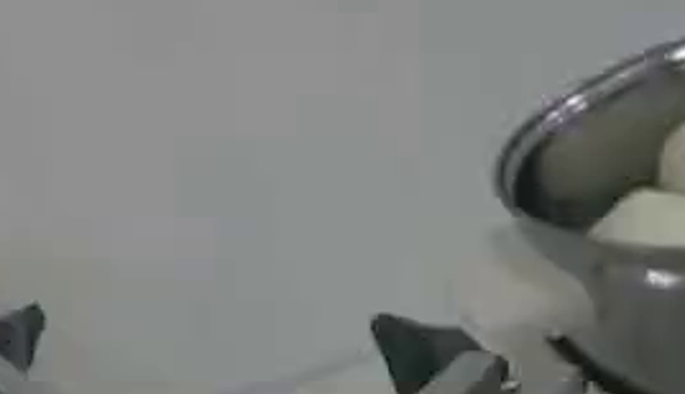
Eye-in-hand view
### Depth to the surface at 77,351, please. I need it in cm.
about 75.6 centimetres

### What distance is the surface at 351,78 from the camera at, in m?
about 0.694 metres

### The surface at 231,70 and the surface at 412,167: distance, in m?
about 0.169 metres

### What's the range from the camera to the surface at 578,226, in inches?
about 18.8 inches

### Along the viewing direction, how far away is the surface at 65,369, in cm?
about 76.2 centimetres

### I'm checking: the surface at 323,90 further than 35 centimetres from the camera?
yes

